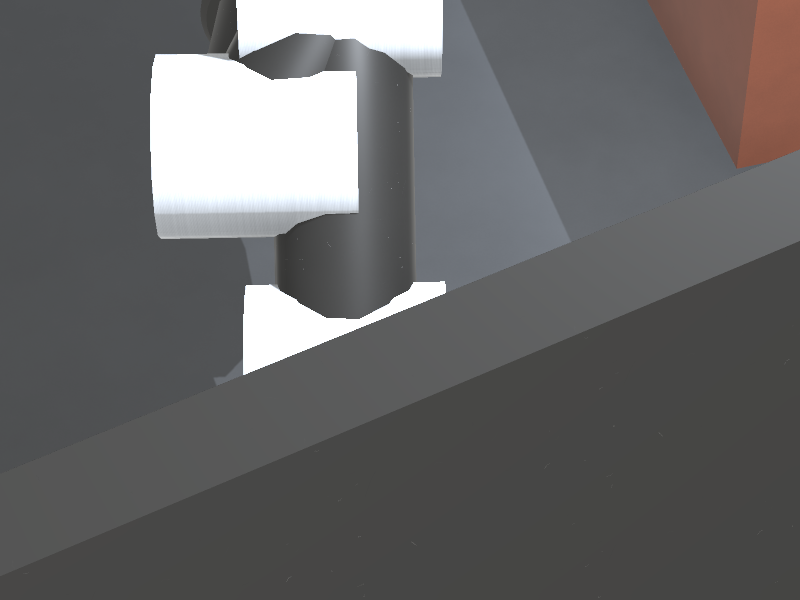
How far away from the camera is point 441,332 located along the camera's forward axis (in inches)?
18.10

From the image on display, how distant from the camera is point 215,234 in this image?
3.310 ft

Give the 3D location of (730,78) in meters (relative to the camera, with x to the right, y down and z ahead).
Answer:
(0.168, -0.113, 1.314)

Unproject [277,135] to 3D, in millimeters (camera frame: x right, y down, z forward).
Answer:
(-47, -63, 983)

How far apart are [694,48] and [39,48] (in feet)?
1.157

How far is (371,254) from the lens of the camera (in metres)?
1.000

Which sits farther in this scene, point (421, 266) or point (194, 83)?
point (421, 266)

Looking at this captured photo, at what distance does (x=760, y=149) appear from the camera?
132.9 cm

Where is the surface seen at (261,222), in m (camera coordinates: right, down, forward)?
(-0.054, -0.030, 1.002)

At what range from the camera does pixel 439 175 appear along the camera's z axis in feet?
4.371

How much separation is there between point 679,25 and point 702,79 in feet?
0.122

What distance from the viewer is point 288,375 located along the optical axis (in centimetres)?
45.3

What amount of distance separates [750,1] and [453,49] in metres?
0.197

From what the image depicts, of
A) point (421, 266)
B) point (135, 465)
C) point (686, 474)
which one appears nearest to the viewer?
point (135, 465)

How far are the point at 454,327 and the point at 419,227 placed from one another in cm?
84.8

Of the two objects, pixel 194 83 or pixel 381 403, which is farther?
pixel 194 83

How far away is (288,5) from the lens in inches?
38.90

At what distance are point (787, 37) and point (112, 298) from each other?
1.171ft

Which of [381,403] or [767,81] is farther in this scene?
[767,81]

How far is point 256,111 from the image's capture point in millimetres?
986

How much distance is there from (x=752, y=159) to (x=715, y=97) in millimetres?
39

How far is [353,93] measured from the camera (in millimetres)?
988

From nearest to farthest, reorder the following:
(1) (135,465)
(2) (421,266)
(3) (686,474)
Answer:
(1) (135,465) → (3) (686,474) → (2) (421,266)
